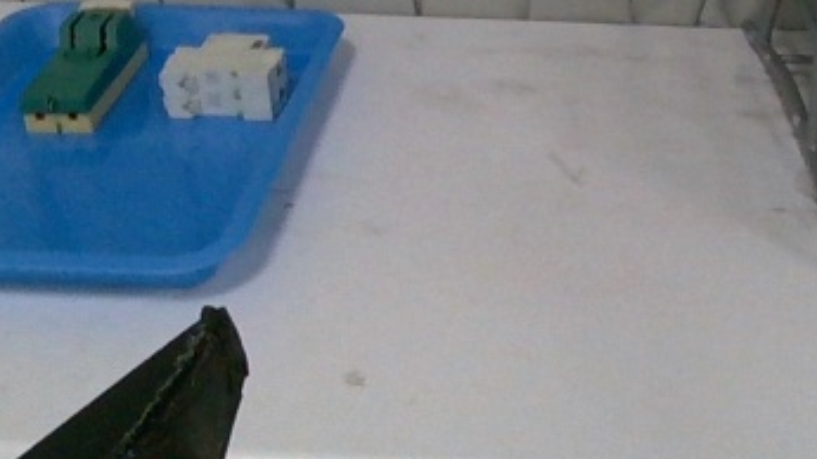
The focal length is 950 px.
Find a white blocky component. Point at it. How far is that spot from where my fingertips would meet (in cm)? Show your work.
Where the fingertips would meet: pixel (607, 327), depth ~ 10.2 cm
White blocky component: pixel (233, 76), depth ~ 65.1 cm
Ahead = object depth - fingertip depth = 65.1 - 10.2 = 54.9 cm
Right of the fingertips ~ -20.9 cm
Down from the fingertips ~ -5.7 cm
Distance = sqrt(ahead**2 + right**2 + down**2) = sqrt(54.9**2 + (-20.9)**2 + (-5.7)**2) = 59.0 cm
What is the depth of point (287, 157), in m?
0.59
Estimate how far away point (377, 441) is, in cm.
42.1
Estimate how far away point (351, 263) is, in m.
0.53
